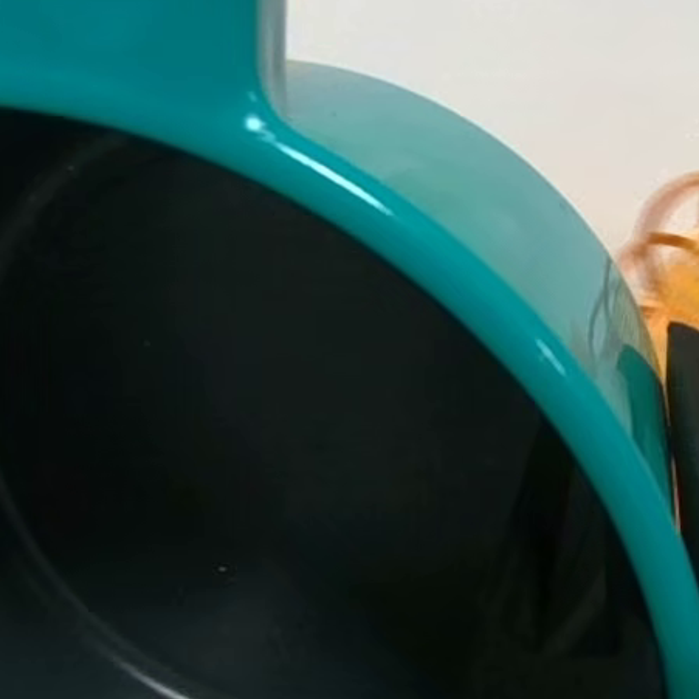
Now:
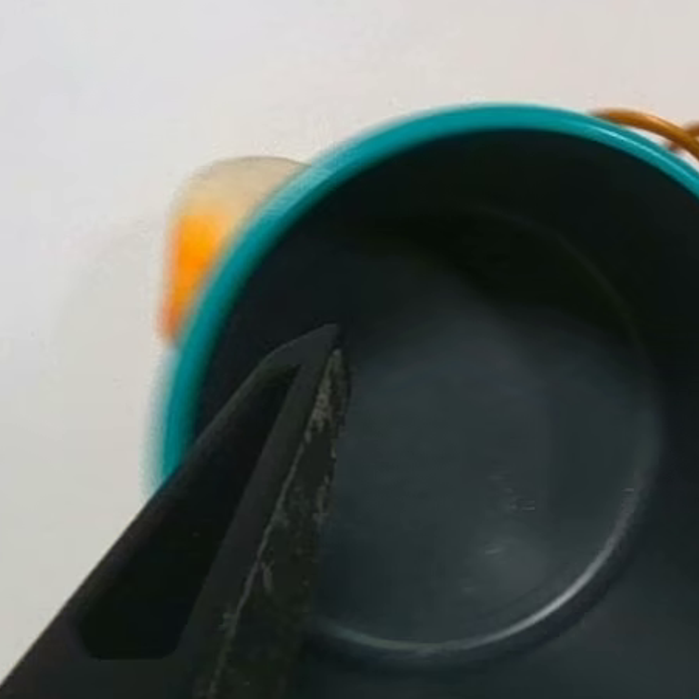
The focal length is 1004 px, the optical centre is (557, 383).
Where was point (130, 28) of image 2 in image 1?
[386, 76]
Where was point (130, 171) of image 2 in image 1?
hidden
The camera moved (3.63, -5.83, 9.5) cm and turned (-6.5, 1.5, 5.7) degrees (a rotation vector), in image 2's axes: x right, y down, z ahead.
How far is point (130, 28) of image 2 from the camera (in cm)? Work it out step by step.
In image 1: (386, 76)
Lens distortion: small
With the camera's turn undone = (386, 76) rotated by (6.5, -1.5, -5.7) degrees = (314, -34)
Disparity in x = 314 - 130 = 184 px
Pixels from centre = 314 - 557 = -243 px
Depth = (focal length * move right - pixels from centre * move ahead) / disparity = (1004 * 3.63 - (-243) * 9.5) / 184 = (3644.52 - (-2308.5)) / 184 = 5953.02 / 184 = 32.4 cm
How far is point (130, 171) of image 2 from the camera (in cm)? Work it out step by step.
In image 1: hidden, so can't triangulate
Estimated depth ≈ 31.0 cm
